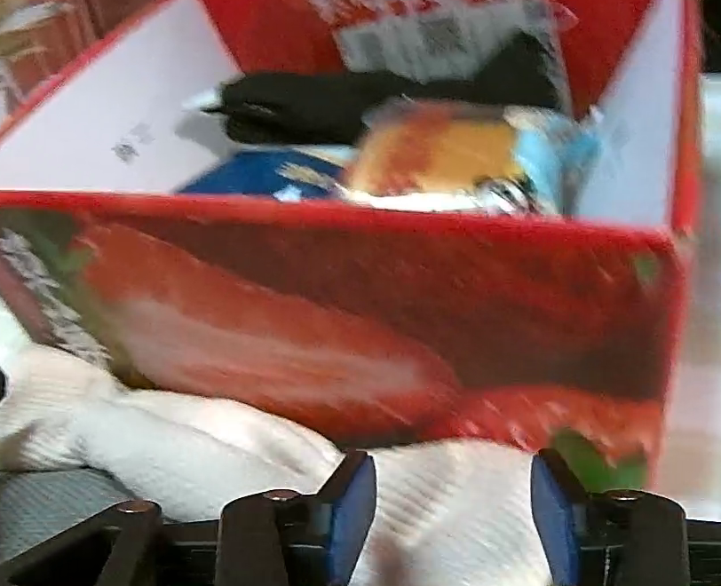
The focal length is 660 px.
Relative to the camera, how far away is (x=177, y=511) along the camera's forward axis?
0.209 m

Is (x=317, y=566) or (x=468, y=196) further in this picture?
(x=468, y=196)

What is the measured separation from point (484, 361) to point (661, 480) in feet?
0.318

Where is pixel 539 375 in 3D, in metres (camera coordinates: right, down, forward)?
(0.048, 0.022, 0.176)

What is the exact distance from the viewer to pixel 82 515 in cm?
23.4

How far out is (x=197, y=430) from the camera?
0.743 ft

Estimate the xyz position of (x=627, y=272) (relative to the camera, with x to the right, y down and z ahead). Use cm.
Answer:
(5.8, -0.5, 13.7)

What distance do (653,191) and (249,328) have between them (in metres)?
0.132

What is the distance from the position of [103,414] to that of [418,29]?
261 millimetres

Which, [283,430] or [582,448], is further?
[283,430]

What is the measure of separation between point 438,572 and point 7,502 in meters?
0.197

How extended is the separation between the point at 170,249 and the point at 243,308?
0.030 meters

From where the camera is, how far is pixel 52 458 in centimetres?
26.3

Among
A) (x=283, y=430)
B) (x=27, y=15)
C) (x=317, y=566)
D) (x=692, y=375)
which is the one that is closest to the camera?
(x=317, y=566)

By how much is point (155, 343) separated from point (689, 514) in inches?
8.33

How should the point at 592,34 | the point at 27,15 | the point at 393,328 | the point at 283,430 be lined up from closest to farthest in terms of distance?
1. the point at 393,328
2. the point at 283,430
3. the point at 592,34
4. the point at 27,15

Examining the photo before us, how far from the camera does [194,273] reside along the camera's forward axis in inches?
8.14

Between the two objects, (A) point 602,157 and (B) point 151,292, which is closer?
(B) point 151,292

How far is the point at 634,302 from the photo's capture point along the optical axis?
142 mm

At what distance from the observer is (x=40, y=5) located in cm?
63.2

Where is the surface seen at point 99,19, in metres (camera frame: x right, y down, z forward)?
(-0.319, -0.321, 0.697)

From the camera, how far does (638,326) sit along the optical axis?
14.7 centimetres

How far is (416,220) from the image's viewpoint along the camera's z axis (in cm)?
15.3
